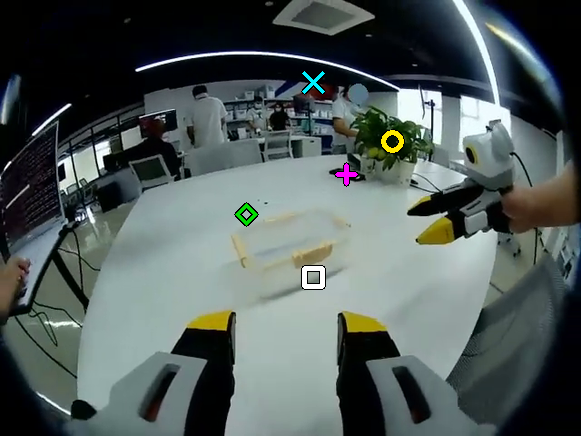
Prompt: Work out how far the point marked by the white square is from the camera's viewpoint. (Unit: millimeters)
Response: The point marked by the white square sits about 306 mm away.

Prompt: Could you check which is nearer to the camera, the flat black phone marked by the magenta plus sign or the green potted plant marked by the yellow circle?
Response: The green potted plant is closest.

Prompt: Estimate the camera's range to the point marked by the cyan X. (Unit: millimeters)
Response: Its depth is about 4761 mm.

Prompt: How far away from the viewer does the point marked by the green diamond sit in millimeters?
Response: 514 mm or so.

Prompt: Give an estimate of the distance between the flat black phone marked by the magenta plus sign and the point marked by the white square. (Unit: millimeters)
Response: Best guess: 636 mm.

